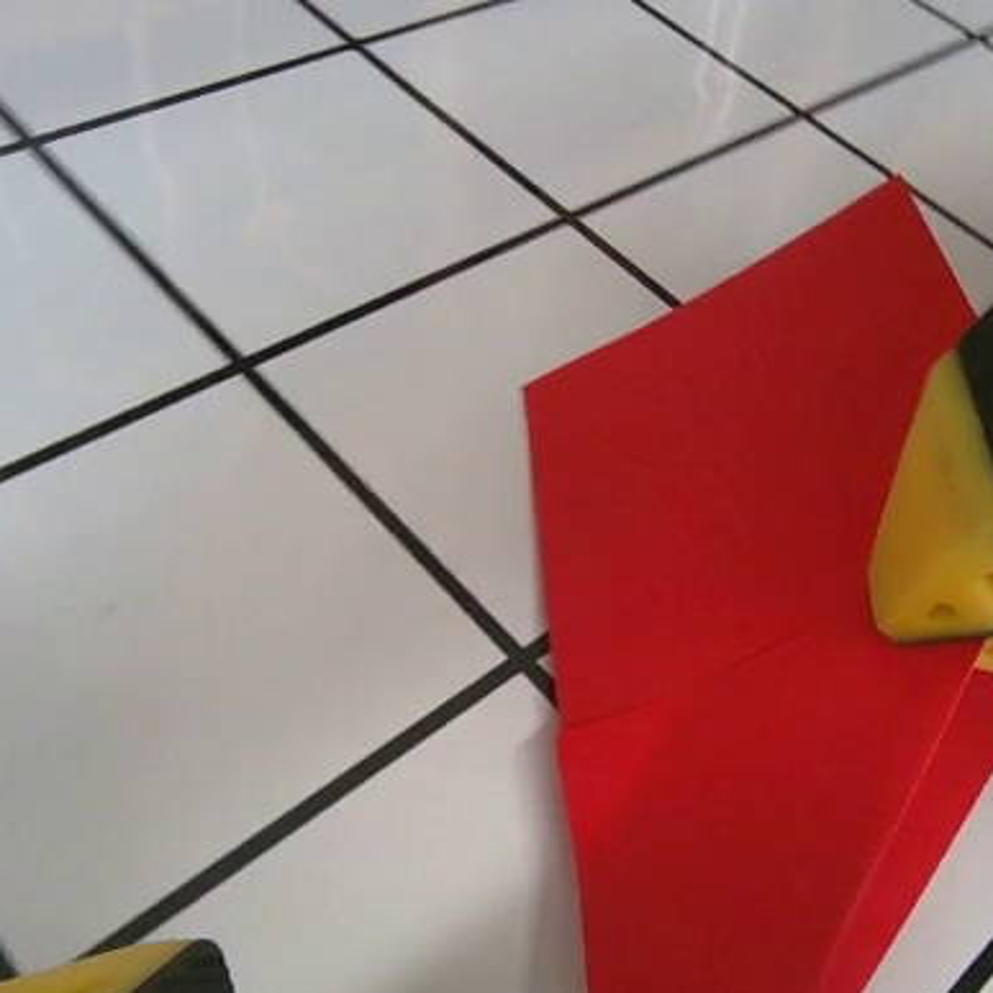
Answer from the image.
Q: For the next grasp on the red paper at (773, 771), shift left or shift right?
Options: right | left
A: right
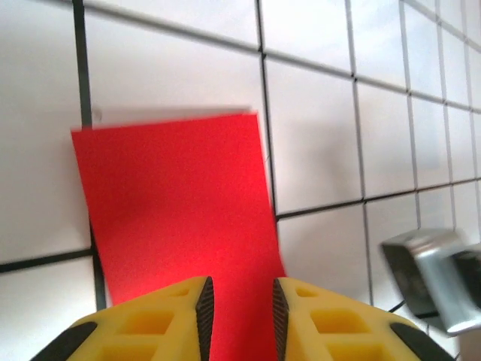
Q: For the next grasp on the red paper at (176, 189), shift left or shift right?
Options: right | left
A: left
